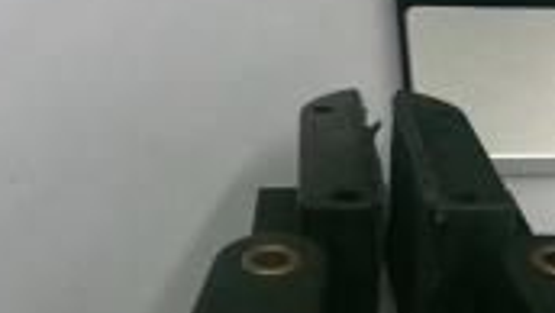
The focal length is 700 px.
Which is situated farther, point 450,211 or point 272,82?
point 272,82

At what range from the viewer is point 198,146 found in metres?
0.115

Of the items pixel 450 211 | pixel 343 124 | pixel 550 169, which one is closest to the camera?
pixel 450 211

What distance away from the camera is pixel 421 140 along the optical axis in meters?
0.086

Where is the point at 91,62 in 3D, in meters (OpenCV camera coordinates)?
(-0.031, -0.016, 0.122)

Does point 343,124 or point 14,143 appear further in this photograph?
point 14,143

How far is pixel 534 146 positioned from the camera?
113 millimetres

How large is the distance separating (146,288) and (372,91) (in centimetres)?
4.9

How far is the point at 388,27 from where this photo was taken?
0.412 ft

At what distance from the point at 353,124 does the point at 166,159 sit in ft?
0.116

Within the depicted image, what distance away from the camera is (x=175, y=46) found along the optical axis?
0.407 feet

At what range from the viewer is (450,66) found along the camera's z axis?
0.393 ft

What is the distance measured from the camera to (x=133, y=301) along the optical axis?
10.4cm

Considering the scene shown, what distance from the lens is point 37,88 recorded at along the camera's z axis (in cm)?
12.0

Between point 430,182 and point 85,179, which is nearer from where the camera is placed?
point 430,182

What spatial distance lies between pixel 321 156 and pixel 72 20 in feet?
0.203

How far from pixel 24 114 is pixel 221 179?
0.034 m

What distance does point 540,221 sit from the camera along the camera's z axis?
0.110 m

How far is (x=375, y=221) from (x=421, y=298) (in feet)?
0.035

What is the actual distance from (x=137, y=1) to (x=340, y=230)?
0.070 metres

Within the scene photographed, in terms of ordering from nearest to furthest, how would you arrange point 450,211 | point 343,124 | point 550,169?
point 450,211, point 343,124, point 550,169

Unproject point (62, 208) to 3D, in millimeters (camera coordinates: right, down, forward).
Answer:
(-33, 8, 111)

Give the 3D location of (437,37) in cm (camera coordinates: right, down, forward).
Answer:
(2.8, -2.1, 12.3)
